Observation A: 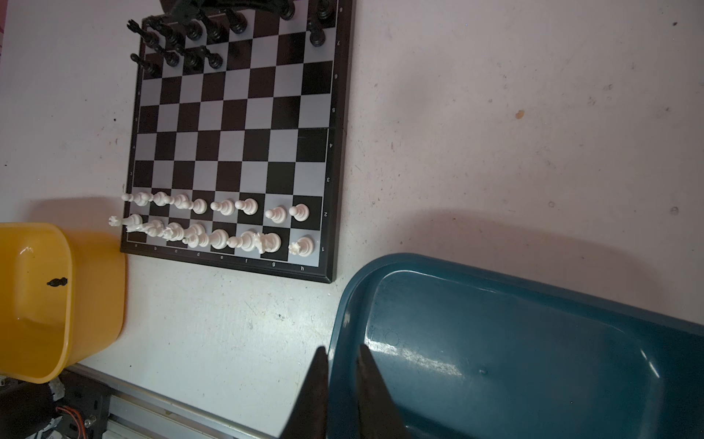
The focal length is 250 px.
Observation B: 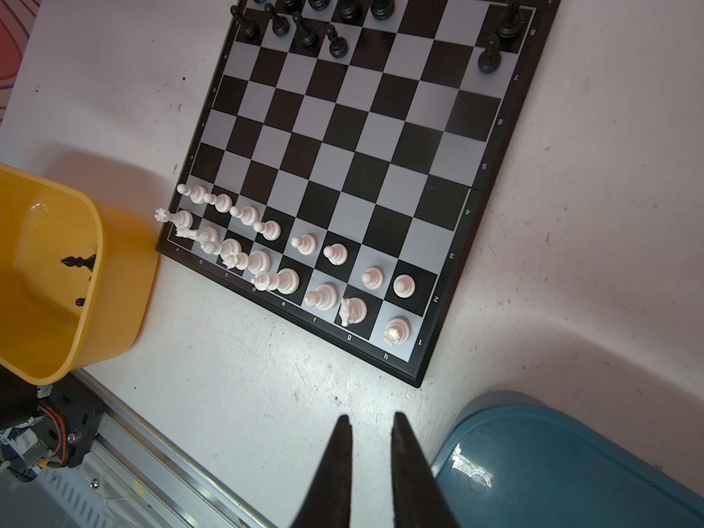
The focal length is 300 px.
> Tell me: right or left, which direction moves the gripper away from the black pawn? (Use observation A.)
right
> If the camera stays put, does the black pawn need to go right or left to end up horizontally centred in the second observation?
left
